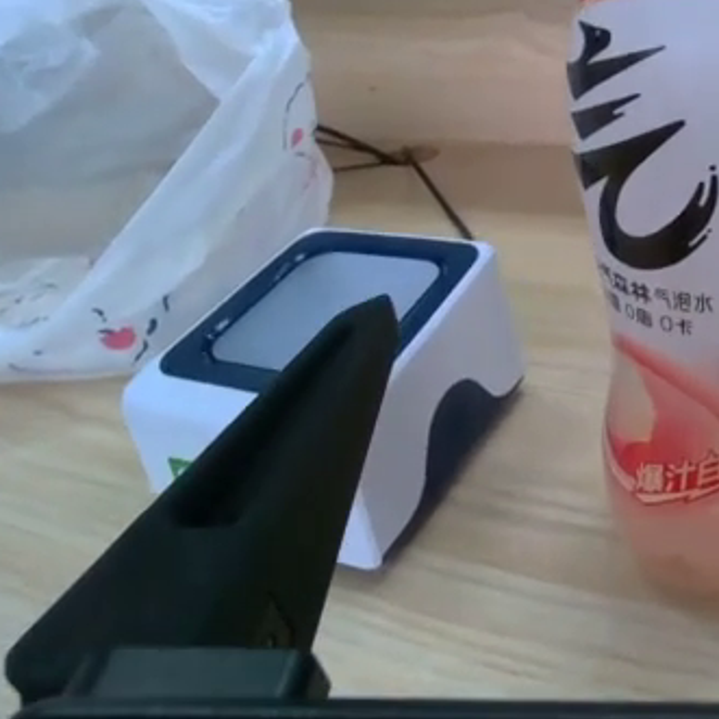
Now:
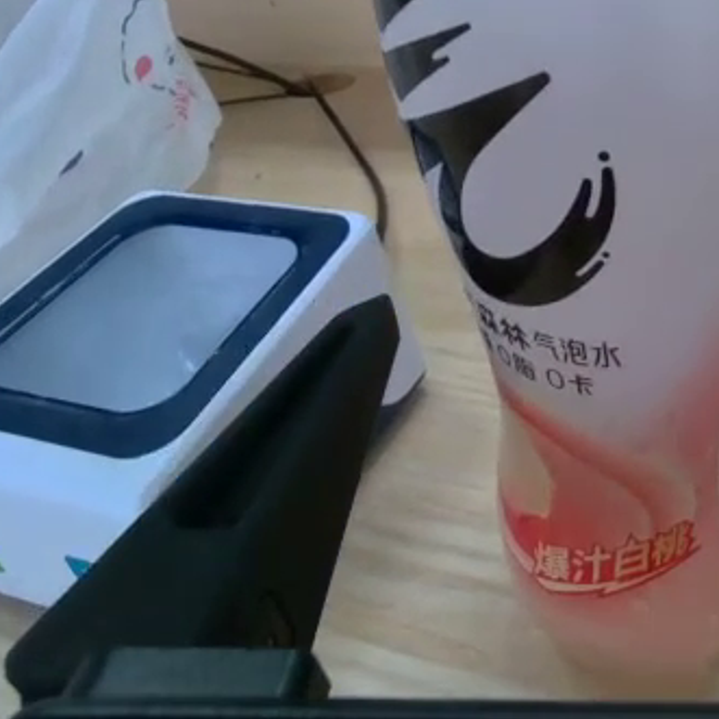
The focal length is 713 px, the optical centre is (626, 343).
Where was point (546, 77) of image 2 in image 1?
[683, 122]
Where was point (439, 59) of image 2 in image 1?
[617, 114]
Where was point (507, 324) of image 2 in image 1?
[636, 285]
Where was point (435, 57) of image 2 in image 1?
[615, 113]
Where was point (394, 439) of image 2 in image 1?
[499, 427]
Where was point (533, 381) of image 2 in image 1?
[649, 327]
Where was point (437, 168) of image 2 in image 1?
[600, 183]
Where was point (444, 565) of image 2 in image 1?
[547, 517]
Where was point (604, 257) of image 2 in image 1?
[708, 232]
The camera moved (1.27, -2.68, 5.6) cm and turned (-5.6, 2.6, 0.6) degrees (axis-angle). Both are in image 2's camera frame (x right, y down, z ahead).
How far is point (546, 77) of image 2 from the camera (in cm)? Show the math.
Match in image 1: (683, 122)
Lens distortion: small
Corrected for the turn = (683, 122) rotated by (5.6, -2.6, -0.6) degrees = (649, 43)
Shift in x = 649 - 546 = 103 px
Pixels from centre = 649 - 626 = 23 px
Depth = (focal length × move right - pixels from centre × move ahead) / shift = (713 × 1.27 - 23 × 5.6) / 103 = (905.51 - 128.8) / 103 = 776.71 / 103 = 7.5 cm
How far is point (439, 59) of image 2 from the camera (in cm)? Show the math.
Match in image 1: (617, 114)
Lens distortion: small
Corrected for the turn = (617, 114) rotated by (5.6, -2.6, -0.6) degrees = (581, 34)
Shift in x = 581 - 439 = 142 px
Pixels from centre = 581 - 626 = -45 px
Depth = (focal length × move right - pixels from centre × move ahead) / shift = (713 × 1.27 - (-45) × 5.6) / 142 = (905.51 - (-252)) / 142 = 1157.51 / 142 = 8.2 cm
